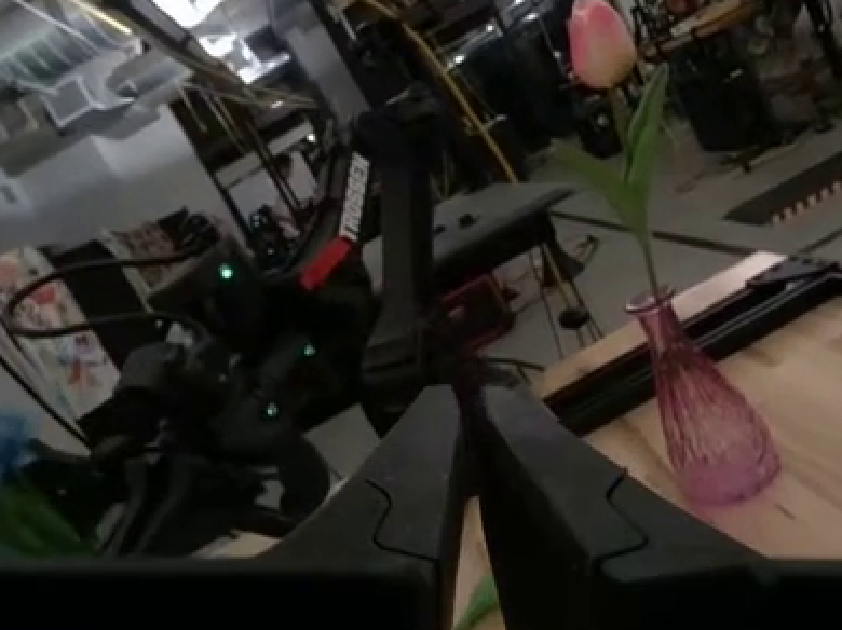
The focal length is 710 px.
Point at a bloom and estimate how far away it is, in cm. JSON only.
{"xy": [599, 33], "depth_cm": 36.4}
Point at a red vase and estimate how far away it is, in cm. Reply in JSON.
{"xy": [724, 456], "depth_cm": 45.4}
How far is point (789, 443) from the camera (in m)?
0.48
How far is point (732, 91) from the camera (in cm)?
437.7
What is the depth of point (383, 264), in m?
0.65
